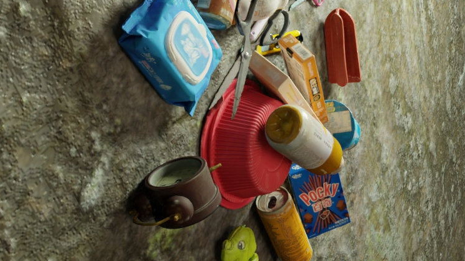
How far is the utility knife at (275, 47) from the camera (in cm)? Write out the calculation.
Edges: (258, 53), (301, 33)
Actual span parallel to the image plane: about 7.5 cm
Span in pixels = sqrt((301 - 258)^2 + (53 - 33)^2) = 47 px
Focal length: about 570 px
Distance = focal length * actual span / span in pixels = 570 * 7.5 / 47 = 91.0 cm
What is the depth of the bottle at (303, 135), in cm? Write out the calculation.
Edges: (268, 117), (342, 166)
Actual span parallel to the image plane: about 12.9 cm
Span in pixels = sqrt((342 - 268)^2 + (166 - 117)^2) = 89 px
Distance = focal length * actual span / span in pixels = 570 * 12.9 / 89 = 82.6 cm
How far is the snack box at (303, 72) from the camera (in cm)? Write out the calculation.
Edges: (291, 35), (319, 120)
Actual span parallel to the image plane: about 14.5 cm
Span in pixels = sqrt((319 - 291)^2 + (120 - 35)^2) = 89 px
Distance = focal length * actual span / span in pixels = 570 * 14.5 / 89 = 92.9 cm
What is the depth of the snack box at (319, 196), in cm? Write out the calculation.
Edges: (293, 163), (316, 236)
Actual span parallel to the image plane: about 13.5 cm
Span in pixels = sqrt((316 - 293)^2 + (236 - 163)^2) = 77 px
Distance = focal length * actual span / span in pixels = 570 * 13.5 / 77 = 99.9 cm
